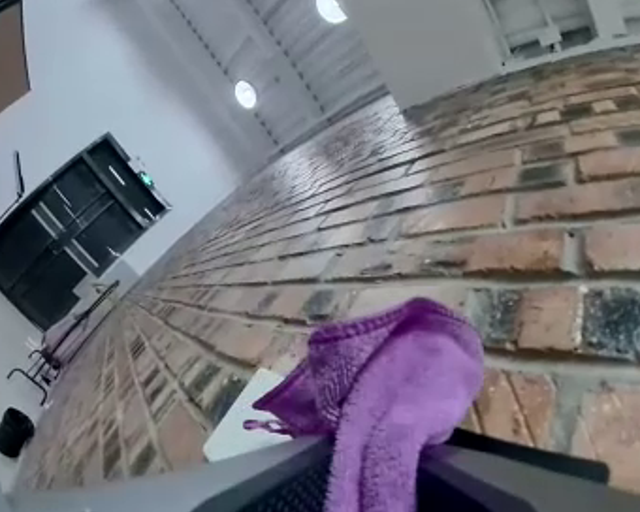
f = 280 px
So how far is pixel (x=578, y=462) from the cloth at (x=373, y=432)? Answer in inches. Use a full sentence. The Euclidean distance from pixel (x=578, y=462) to the cloth at (x=373, y=432) measures 3.6 inches.
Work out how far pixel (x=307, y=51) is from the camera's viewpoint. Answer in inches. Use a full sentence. Pixel (x=307, y=51) has a depth from the camera of 170.5 inches.
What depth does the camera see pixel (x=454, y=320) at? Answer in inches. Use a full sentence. Looking through the camera, pixel (x=454, y=320) is about 3.9 inches away.
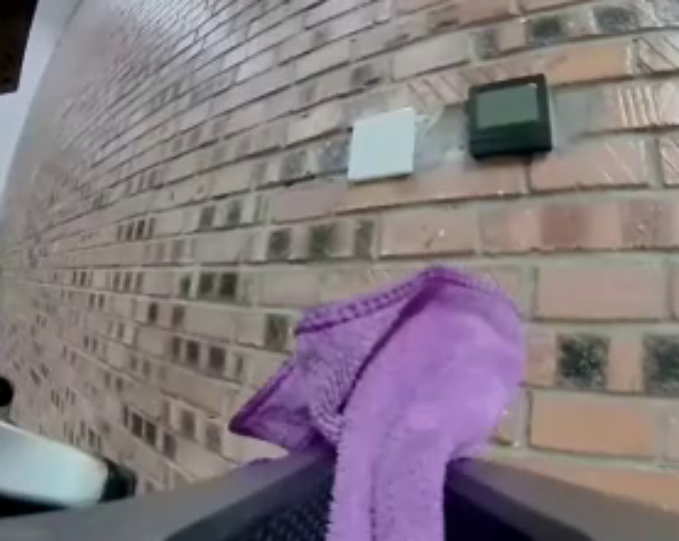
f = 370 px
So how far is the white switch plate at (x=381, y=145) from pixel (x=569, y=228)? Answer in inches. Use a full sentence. The Euclidean distance from the white switch plate at (x=381, y=145) to pixel (x=569, y=228) measures 9.7 inches.
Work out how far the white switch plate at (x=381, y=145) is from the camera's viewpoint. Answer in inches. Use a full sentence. The white switch plate at (x=381, y=145) has a depth from the camera of 17.6 inches.
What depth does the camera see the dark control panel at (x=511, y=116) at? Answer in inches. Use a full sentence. Looking through the camera, the dark control panel at (x=511, y=116) is about 13.5 inches away.
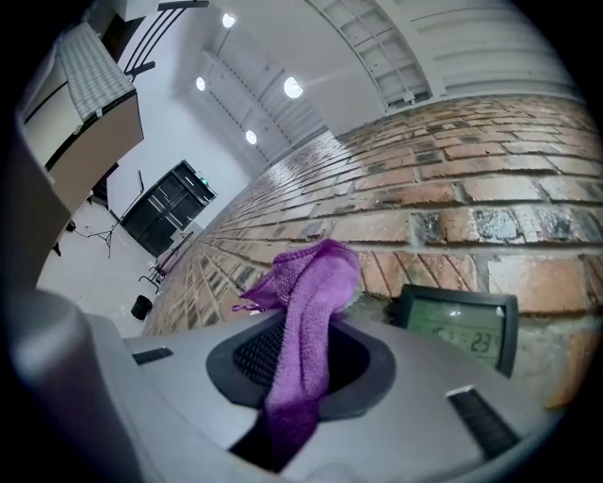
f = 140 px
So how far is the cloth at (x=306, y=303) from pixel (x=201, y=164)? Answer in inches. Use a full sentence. The Euclidean distance from the cloth at (x=306, y=303) to pixel (x=201, y=164) measures 243.1 inches.
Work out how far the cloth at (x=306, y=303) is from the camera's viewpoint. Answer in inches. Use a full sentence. The cloth at (x=306, y=303) has a depth from the camera of 3.5 inches.
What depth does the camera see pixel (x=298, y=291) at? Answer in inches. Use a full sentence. Looking through the camera, pixel (x=298, y=291) is about 3.6 inches away.
